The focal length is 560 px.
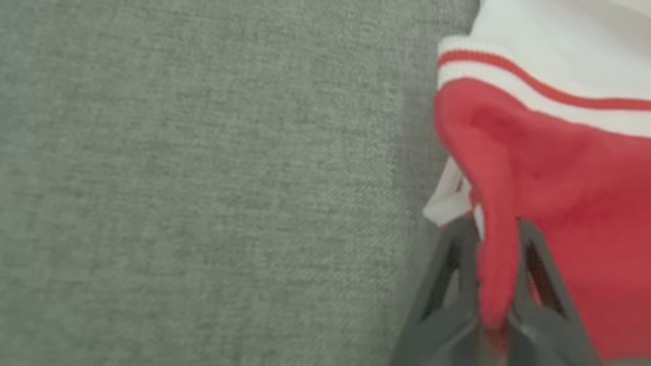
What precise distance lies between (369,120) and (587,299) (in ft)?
0.21

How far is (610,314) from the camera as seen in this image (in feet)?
0.34

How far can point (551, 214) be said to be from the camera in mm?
112

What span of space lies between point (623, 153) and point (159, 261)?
0.325 ft

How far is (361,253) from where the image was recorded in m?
0.11

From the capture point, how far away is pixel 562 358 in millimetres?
66

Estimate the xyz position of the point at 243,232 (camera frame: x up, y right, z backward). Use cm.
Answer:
(-1.0, -1.5, -11.5)

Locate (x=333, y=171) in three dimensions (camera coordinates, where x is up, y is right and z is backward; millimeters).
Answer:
(2, 2, -123)

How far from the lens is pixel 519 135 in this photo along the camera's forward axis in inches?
4.54

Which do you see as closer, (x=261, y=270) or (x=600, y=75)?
(x=261, y=270)

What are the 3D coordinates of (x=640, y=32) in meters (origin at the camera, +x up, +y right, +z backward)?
(0.042, 0.085, -0.138)

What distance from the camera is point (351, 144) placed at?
0.13 meters

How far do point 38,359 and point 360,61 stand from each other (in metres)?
0.09

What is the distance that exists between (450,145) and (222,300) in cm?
5.2

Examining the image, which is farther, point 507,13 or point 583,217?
point 507,13

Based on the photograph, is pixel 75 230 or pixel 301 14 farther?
pixel 301 14

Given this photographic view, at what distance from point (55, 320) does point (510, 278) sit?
0.08 meters

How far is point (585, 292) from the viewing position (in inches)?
4.11

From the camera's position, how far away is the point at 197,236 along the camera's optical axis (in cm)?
11.4

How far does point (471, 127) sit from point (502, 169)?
0.040ft

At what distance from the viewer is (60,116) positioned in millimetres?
127
